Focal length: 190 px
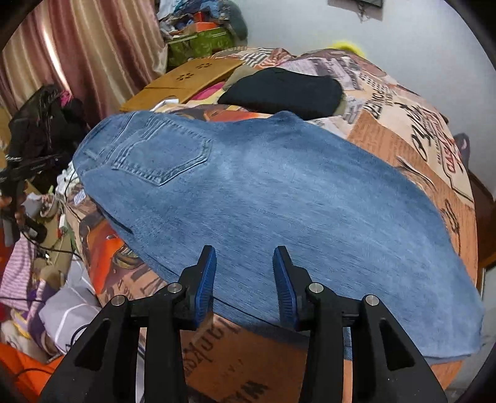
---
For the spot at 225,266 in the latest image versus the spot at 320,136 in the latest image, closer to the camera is the spot at 225,266 in the latest image.
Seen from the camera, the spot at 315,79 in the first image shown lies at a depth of 37 centimeters.
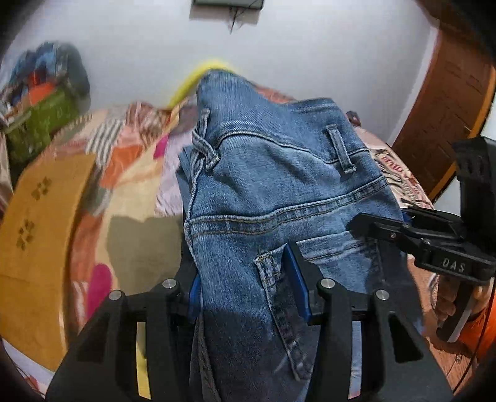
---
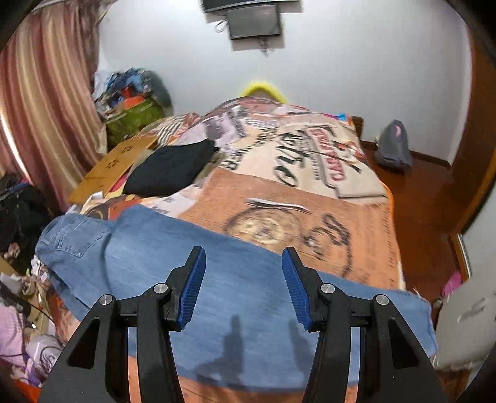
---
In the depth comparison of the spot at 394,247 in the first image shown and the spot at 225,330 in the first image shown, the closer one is the spot at 225,330 in the first image shown.
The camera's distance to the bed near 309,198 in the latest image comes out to 38 centimeters.
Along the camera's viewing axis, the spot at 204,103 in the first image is 43 centimeters out.
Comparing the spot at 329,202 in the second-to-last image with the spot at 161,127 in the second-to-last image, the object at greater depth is the spot at 161,127 in the second-to-last image.
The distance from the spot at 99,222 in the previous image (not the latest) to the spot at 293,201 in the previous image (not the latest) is 41 centimeters.
